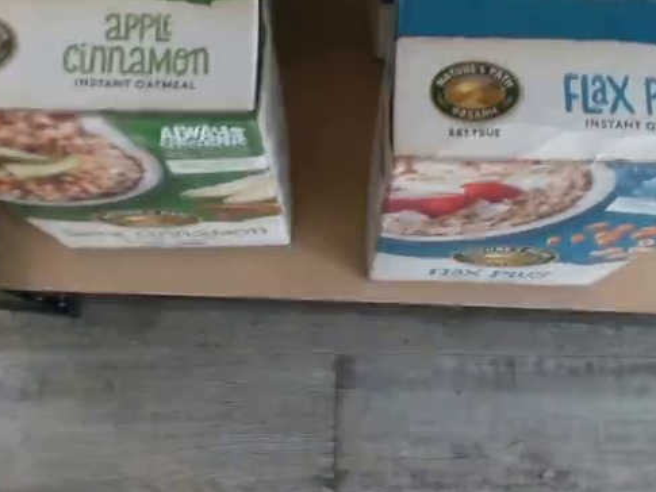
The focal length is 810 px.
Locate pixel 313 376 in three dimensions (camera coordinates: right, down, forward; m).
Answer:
(-0.010, 0.086, 0.535)

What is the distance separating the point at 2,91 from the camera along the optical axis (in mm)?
273

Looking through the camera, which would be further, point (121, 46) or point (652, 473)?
point (652, 473)

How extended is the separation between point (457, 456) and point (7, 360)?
30.0 centimetres

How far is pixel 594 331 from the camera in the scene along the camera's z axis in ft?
1.762

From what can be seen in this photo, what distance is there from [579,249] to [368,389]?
209 millimetres

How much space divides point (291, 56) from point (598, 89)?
0.829 feet

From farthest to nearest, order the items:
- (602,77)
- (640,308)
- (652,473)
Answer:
(652,473)
(640,308)
(602,77)

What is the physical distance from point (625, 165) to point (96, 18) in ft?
0.604

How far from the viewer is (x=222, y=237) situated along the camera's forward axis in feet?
1.411

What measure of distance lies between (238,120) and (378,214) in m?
0.089

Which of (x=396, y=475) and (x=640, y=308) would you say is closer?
(x=640, y=308)

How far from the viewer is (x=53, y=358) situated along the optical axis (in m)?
0.543

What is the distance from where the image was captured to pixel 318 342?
0.540 m

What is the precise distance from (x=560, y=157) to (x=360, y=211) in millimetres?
214

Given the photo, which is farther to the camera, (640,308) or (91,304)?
(91,304)

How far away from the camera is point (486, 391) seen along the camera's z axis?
1.742 feet

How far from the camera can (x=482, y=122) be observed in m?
0.268

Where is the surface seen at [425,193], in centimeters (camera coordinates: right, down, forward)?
(3.6, -1.9, 29.7)

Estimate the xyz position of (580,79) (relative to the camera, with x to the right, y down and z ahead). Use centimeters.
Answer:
(8.4, -5.6, 27.1)

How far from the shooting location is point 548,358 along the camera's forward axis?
534mm

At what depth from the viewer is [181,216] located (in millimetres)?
383

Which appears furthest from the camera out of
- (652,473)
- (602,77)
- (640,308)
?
(652,473)
